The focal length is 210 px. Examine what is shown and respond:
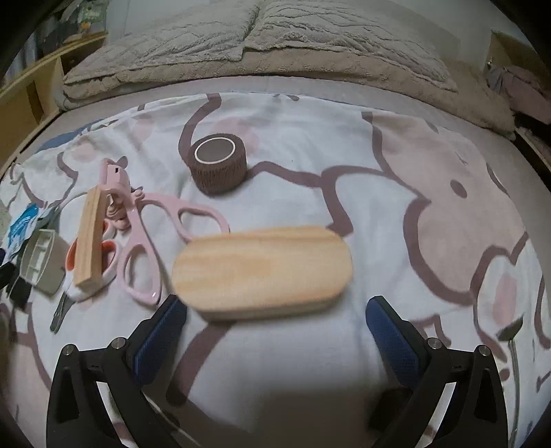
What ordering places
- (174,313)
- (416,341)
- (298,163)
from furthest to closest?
(298,163), (174,313), (416,341)

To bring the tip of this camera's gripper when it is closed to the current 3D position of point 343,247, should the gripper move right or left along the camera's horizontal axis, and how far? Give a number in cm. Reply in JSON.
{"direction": "right", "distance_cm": 3.0}

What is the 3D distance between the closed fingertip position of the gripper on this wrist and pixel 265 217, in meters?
0.049

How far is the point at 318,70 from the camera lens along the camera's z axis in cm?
40.6

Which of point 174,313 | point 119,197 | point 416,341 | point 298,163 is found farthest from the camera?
point 298,163

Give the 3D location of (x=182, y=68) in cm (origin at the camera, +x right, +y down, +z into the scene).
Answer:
(-25.0, -44.0, 38.3)

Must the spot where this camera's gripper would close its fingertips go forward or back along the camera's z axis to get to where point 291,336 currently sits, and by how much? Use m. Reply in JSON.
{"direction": "back", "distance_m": 0.037}

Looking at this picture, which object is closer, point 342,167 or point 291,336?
point 291,336

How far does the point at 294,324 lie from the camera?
0.311 ft

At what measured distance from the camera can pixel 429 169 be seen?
0.170 m

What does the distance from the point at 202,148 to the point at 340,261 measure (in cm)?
11.9

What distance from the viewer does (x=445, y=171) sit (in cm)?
17.0

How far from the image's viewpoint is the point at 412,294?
0.332 feet

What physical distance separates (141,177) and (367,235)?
0.589 feet

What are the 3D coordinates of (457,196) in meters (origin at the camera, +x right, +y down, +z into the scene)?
(0.181, -0.040, 0.153)

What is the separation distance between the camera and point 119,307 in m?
0.091

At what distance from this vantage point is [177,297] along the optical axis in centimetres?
9.2

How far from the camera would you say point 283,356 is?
86 millimetres

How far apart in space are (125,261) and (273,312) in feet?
0.317

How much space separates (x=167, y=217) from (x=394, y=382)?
163mm

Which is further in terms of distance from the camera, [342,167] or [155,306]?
[342,167]

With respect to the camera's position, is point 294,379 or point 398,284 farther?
point 398,284

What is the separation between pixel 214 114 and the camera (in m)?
0.169

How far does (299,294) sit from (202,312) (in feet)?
0.141

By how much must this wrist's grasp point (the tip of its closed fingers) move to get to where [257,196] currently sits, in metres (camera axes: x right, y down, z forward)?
(-0.015, -0.063, 0.010)

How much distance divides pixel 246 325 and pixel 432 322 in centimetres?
10.5

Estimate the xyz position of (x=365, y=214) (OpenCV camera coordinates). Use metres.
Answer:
(0.057, -0.015, 0.130)
